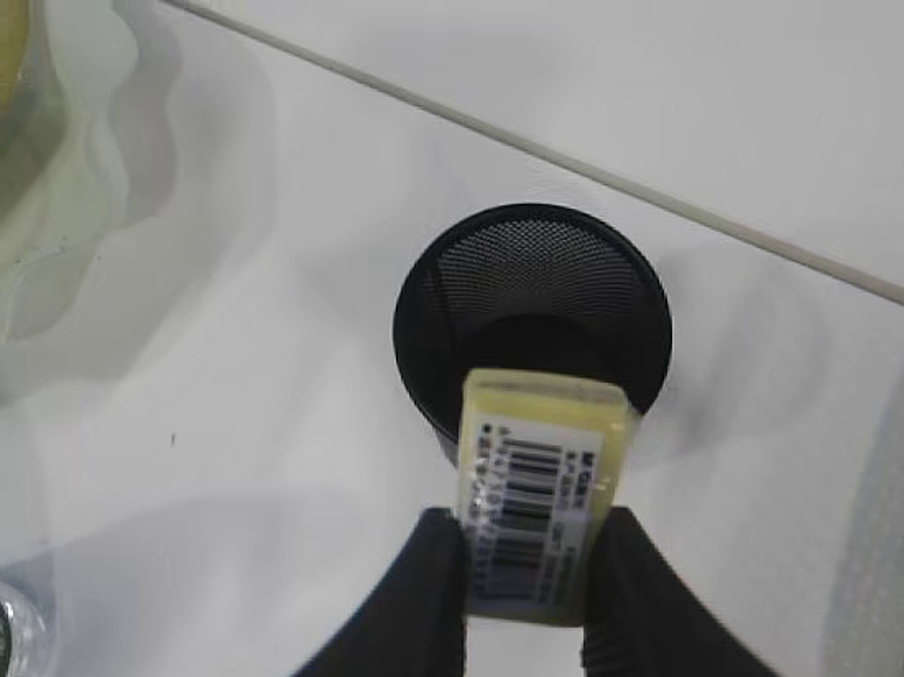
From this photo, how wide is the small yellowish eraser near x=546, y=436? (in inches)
It's about 0.8 in across.

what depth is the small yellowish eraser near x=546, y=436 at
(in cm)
Depth: 10.5 cm.

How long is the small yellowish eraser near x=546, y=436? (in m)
Estimated 0.034 m.

